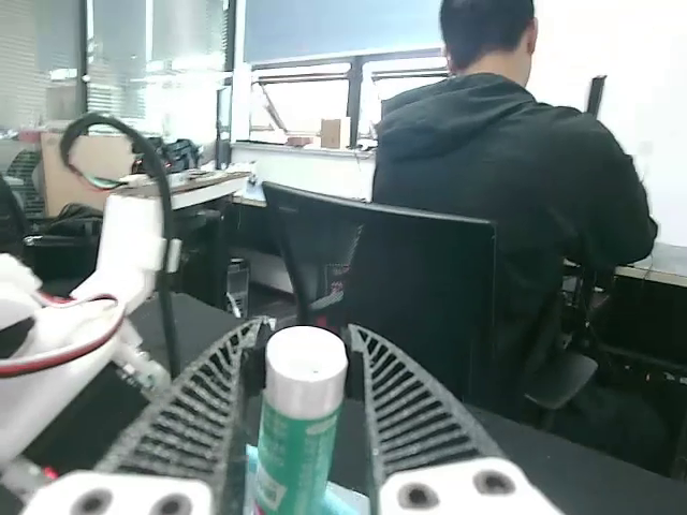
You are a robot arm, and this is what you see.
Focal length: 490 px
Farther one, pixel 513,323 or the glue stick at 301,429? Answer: pixel 513,323
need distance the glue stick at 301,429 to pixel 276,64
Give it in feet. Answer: 9.4
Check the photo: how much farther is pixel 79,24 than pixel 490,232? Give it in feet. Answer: 7.9
